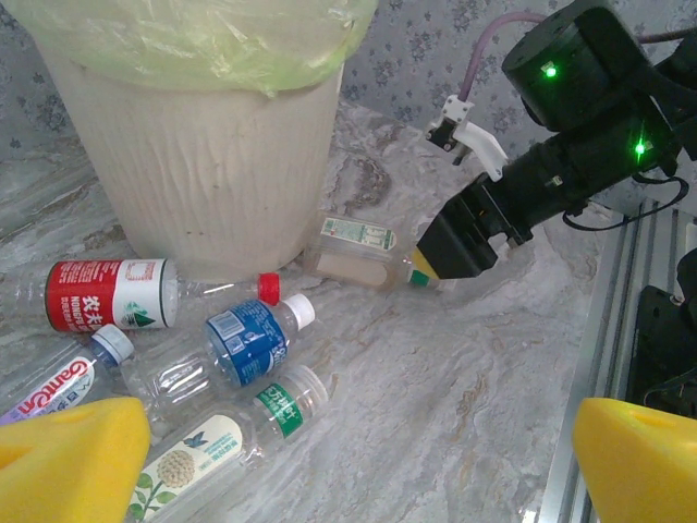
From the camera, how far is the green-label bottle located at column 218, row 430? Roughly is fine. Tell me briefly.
The green-label bottle located at column 218, row 430 is at a depth of 29 cm.
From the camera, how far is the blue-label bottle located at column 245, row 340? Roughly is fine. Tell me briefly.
The blue-label bottle located at column 245, row 340 is at a depth of 34 cm.
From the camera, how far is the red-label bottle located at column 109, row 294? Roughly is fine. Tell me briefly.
The red-label bottle located at column 109, row 294 is at a depth of 35 cm.
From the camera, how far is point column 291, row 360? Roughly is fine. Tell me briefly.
Point column 291, row 360 is at a depth of 40 cm.
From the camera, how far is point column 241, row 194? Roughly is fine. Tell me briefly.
Point column 241, row 194 is at a depth of 36 cm.
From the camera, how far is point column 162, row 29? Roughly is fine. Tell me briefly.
Point column 162, row 29 is at a depth of 23 cm.
